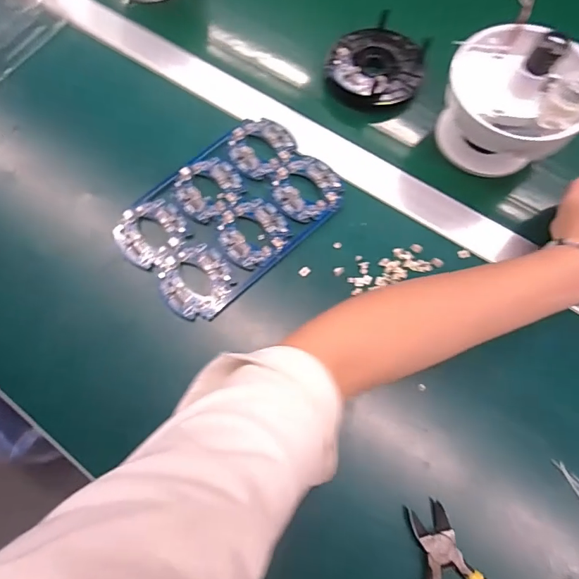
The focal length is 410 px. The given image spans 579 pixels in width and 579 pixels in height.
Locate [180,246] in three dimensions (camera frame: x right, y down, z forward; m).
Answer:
(-0.102, -0.041, 0.367)

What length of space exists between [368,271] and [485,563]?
0.23 metres

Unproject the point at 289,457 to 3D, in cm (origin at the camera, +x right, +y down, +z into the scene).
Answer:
(-0.1, 7.5, 18.7)

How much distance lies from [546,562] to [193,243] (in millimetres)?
366

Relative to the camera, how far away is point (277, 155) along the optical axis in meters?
0.40

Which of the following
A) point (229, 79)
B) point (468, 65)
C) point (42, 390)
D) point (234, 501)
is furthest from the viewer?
point (42, 390)

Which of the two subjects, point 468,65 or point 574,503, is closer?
point 574,503

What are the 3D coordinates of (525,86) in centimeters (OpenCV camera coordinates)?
(20.0, -17.5, 37.0)

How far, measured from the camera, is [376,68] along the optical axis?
0.45m

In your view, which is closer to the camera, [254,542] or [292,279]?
[254,542]

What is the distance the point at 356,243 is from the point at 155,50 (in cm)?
33.3

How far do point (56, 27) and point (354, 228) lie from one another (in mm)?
427

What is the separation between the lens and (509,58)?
382 millimetres

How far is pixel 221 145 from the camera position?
40.7 cm

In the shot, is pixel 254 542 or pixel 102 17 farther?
pixel 102 17

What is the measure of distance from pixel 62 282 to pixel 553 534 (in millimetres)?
603

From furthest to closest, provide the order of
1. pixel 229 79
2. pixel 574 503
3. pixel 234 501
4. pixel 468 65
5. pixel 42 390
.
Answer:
1. pixel 42 390
2. pixel 229 79
3. pixel 468 65
4. pixel 574 503
5. pixel 234 501

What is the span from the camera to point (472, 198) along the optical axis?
1.512ft

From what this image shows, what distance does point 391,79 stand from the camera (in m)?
0.44

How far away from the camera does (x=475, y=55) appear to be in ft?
1.25

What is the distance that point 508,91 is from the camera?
14.73 inches

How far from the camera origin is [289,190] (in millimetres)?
394

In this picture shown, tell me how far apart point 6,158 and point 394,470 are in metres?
0.54
